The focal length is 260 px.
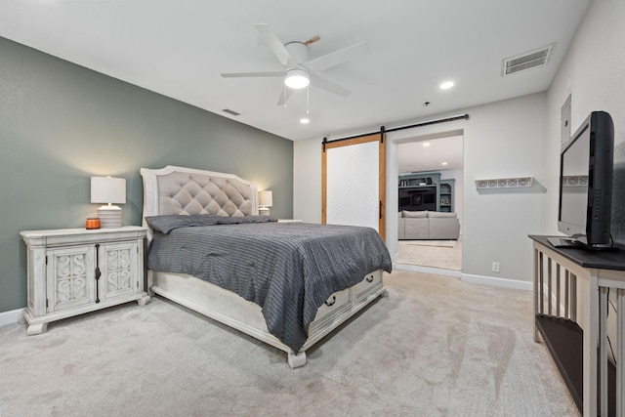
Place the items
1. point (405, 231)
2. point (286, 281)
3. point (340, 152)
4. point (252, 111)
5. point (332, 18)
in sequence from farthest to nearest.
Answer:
point (405, 231)
point (340, 152)
point (252, 111)
point (332, 18)
point (286, 281)

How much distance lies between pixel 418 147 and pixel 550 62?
439cm

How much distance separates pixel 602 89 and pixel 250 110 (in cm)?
371

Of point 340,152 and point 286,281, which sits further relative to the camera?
point 340,152

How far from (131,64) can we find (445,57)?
3.19 meters

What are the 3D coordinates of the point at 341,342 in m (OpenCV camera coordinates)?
(0.22, 1.03, 2.02)

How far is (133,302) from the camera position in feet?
9.34

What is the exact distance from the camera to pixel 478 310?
2.64 m

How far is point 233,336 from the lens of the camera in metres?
2.11

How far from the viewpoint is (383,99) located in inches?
139

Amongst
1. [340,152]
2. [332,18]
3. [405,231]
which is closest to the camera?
[332,18]

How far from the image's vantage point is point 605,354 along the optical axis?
1.03 meters

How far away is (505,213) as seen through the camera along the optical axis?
11.6 ft

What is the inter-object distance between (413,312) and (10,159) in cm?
400

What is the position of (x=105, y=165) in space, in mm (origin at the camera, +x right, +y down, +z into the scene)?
(-2315, -482, 2928)

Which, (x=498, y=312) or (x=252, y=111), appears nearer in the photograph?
(x=498, y=312)

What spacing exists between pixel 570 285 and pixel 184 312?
3523mm

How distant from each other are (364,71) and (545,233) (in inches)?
116

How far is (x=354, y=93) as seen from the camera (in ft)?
11.1

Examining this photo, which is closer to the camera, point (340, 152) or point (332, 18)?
point (332, 18)

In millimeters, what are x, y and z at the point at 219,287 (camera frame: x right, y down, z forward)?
(-796, 676, 2230)

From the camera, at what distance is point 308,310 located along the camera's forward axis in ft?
5.58

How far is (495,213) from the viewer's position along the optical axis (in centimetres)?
360
